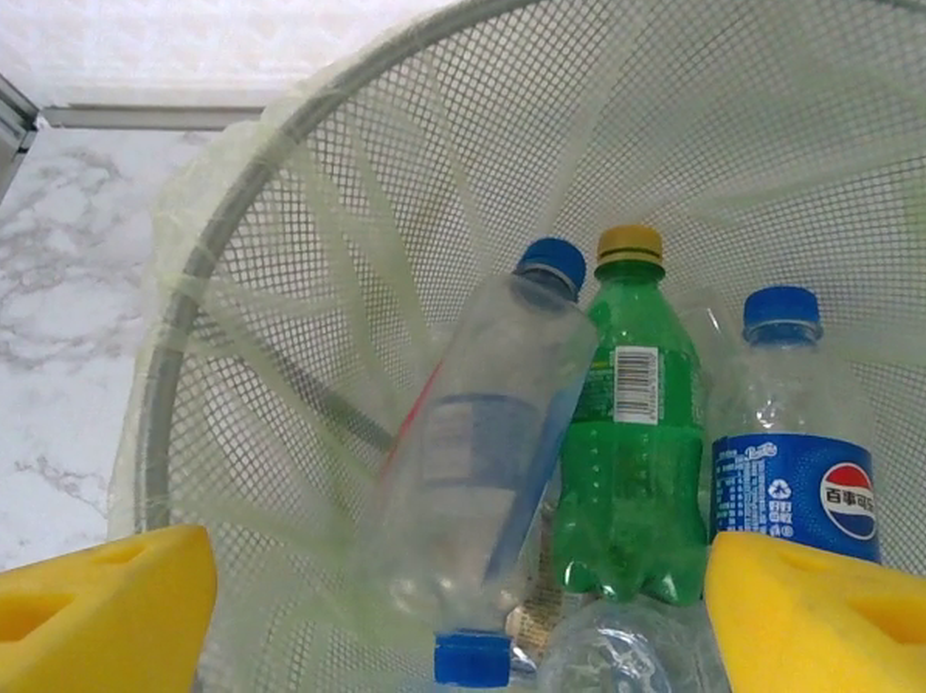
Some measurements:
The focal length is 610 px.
Ignoring left-right and up-down, how far ahead of the fingers along the gripper's pointing direction is the blue label at x=796, y=487?
Options: 48 mm | 105 mm

105 mm

Looking at the image, does the green bottle at x=628, y=521 sit to the right of the end effector?
Options: Yes | No

Yes

Looking down the gripper's axis, how far ahead of the tips is the green bottle at x=628, y=521?
Options: 649 mm | 203 mm | 114 mm | 363 mm

114 mm

Could you tell me how far to the left or right the blue label at x=796, y=487 is from the fingers?
Options: right by 120 mm | left by 120 mm

right by 120 mm

